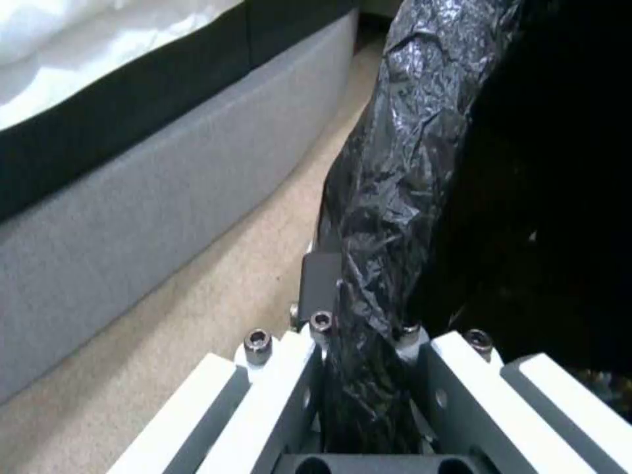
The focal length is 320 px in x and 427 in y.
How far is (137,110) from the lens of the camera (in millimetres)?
393

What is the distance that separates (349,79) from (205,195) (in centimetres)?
67.6

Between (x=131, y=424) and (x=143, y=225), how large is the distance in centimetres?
19.6

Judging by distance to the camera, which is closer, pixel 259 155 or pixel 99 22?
pixel 99 22

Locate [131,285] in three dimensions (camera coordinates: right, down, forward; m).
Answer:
(-0.272, 0.049, 0.470)

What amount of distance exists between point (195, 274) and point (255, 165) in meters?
0.181

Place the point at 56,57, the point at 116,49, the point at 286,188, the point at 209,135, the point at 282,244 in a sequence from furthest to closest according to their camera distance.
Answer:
the point at 286,188
the point at 282,244
the point at 209,135
the point at 116,49
the point at 56,57

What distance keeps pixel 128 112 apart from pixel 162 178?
3.36 inches

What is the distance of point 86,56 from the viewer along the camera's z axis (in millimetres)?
296

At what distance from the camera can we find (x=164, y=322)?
47.9 centimetres

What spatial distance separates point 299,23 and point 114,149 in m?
0.405

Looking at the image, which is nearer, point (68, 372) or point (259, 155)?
point (68, 372)

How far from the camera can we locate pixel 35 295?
375mm

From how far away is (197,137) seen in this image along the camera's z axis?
0.475m

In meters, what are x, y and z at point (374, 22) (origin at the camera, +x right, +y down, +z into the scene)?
(0.246, -0.704, 1.385)

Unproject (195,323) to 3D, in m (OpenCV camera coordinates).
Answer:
(-0.183, 0.093, 0.481)

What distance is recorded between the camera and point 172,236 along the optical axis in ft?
1.629

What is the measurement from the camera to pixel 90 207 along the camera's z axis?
0.386m

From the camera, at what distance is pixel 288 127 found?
65.9 cm

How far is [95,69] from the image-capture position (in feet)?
1.014

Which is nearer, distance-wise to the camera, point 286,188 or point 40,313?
point 40,313

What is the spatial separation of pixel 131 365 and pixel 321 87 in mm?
578

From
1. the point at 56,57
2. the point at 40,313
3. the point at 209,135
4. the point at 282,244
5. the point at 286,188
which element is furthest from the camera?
the point at 286,188
